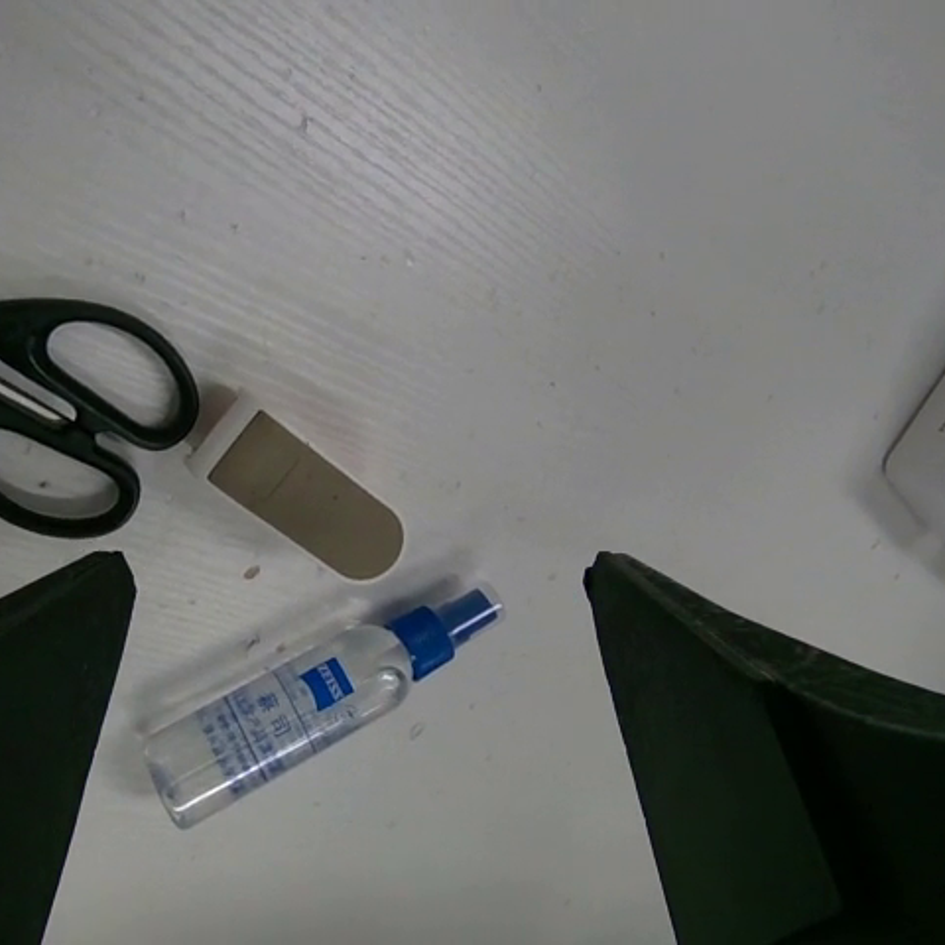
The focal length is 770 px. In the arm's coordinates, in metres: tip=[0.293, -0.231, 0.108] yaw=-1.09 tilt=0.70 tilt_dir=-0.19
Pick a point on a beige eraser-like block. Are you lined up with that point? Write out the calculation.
Beige eraser-like block: pixel (251, 453)
Spot straight below the gripper: (250, 466)
Gap right in the picture ~ 0.001 m
Gap up in the picture ~ 0.003 m
Picture right, in the arm's axes = (cos(yaw), sin(yaw)) = (cos(-1.09), sin(-1.09)) = (0.462, -0.887)
Picture up, in the arm's axes = (-sin(yaw), cos(yaw)) = (0.887, 0.462)
Move = gap right * picture right + gap up * picture up = 0.001 * (0.462, -0.887) + 0.003 * (0.887, 0.462) = (0.003, 0.000) m
Target = tip + move = (0.293, -0.231) + (0.003, 0.000) = (0.296, -0.231) m
Distance to move = sqrt(0.003**2 + 0.000**2) = 0.003 m
Lined up (within 0.02 m)? 0.003 < 0.02, so yes
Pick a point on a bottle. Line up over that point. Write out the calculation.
Bottle: pixel (254, 733)
Spot straight below the gripper: (250, 466)
Gap right in the picture ~ -0.004 m
Gap up in the picture ~ -0.092 m
Picture right, in the arm's axes = (cos(yaw), sin(yaw)) = (cos(-1.09), sin(-1.09)) = (0.462, -0.887)
Picture up, in the arm's axes = (-sin(yaw), cos(yaw)) = (0.887, 0.462)
Move = gap right * picture right + gap up * picture up = -0.004 * (0.462, -0.887) + (-0.092) * (0.887, 0.462) = (-0.083, -0.039) m
Target = tip + move = (0.293, -0.231) + (-0.083, -0.039) = (0.210, -0.270) m
Distance to move = sqrt((-0.083)**2 + (-0.039)**2) = 0.092 m
Lined up before moving (within 0.02 m)? 0.092 >= 0.02, so no
